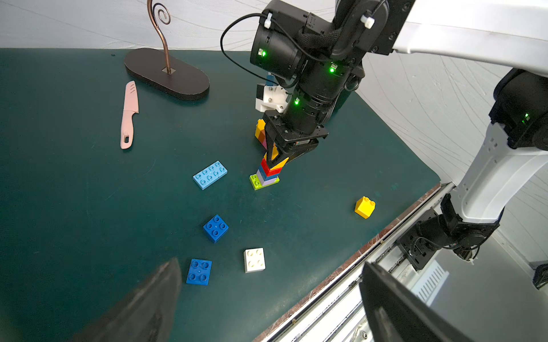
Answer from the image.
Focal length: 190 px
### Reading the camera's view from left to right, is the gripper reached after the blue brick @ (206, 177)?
Yes.

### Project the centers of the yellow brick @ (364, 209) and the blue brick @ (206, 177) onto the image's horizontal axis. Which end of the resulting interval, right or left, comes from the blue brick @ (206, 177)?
Left.

